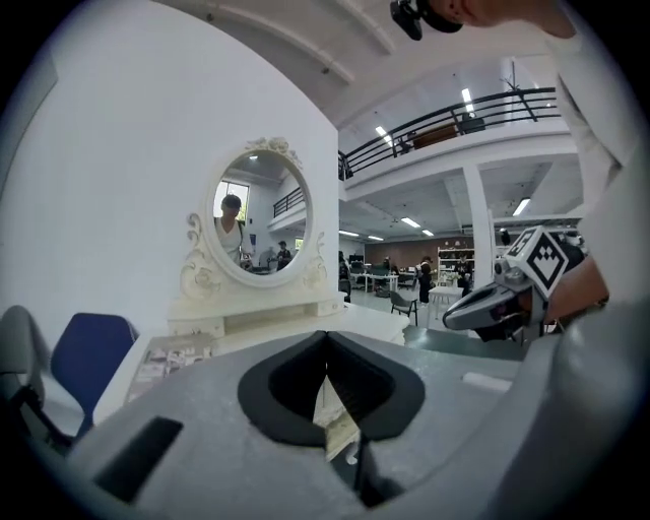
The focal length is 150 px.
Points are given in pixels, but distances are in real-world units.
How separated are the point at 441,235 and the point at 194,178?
696.4cm

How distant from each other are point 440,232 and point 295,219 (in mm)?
6663

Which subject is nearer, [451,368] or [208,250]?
[451,368]

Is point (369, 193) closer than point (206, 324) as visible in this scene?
No

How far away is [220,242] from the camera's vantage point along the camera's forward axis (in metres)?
0.519

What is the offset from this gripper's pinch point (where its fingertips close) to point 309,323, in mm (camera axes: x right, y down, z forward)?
(-71, 215, 483)

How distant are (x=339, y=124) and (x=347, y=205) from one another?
8.278 ft

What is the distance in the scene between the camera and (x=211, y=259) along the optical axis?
48.4 cm

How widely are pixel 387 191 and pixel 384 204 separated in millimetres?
1099

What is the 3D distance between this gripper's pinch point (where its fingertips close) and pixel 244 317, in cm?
53.3

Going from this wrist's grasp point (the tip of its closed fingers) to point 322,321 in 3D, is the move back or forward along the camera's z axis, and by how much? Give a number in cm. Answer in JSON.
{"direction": "forward", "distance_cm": 50.9}

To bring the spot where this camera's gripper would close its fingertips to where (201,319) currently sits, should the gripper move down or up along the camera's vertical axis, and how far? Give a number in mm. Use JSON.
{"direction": "down", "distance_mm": 131}

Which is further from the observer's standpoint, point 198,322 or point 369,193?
point 369,193

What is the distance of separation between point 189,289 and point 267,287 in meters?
0.303

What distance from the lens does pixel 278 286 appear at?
659mm

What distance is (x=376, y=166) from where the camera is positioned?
2.637m

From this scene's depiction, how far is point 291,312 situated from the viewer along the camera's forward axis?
666 millimetres

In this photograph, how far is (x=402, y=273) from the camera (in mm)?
5261

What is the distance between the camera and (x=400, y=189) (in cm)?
256.7

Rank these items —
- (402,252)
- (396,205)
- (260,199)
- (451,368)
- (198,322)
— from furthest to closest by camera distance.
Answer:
(402,252) → (396,205) → (260,199) → (198,322) → (451,368)

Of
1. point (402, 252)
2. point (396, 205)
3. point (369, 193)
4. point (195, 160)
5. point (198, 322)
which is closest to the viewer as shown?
point (198, 322)

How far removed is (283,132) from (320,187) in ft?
1.181

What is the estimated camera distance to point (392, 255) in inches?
222.49

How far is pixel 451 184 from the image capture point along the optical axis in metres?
2.282

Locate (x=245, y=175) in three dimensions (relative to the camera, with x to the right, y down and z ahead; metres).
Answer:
(-0.344, -0.359, 0.575)

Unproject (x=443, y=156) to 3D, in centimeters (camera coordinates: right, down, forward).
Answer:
(178.5, -152.1, 171.3)

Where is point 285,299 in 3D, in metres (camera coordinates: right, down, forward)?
(-0.166, 0.177, 0.633)
